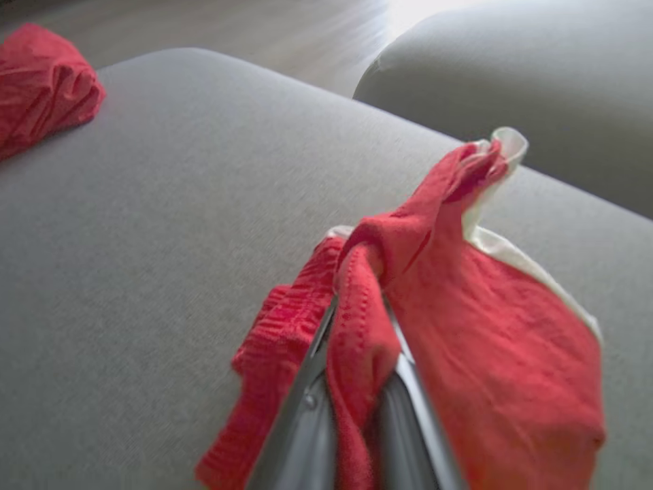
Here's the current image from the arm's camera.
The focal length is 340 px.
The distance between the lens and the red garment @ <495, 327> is 12.8 cm.
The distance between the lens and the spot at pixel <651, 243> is 19.4 cm.
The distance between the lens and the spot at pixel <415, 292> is 12.8 cm.
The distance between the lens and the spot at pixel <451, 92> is 42.7 cm.
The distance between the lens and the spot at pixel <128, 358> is 17.1 cm.
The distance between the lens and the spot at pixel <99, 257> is 21.4 cm.
